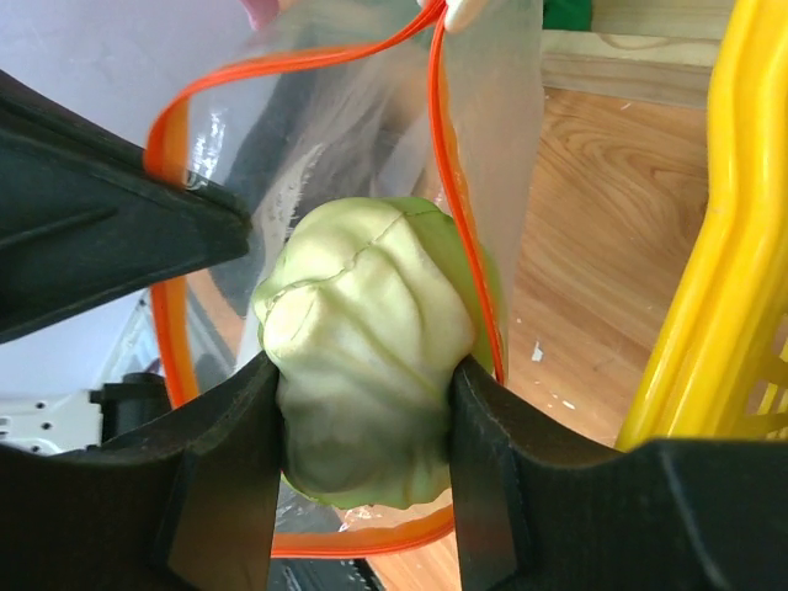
will need to grip the round pale green toy cabbage, how wide is it
(Unit: mm) Reply in plain English.
53 mm wide.
longest dimension the round pale green toy cabbage
(Unit: mm) Reply in plain English.
Best guess, 81 mm.
what depth is the round pale green toy cabbage at
(Unit: mm) Reply in plain English.
I'd estimate 113 mm.
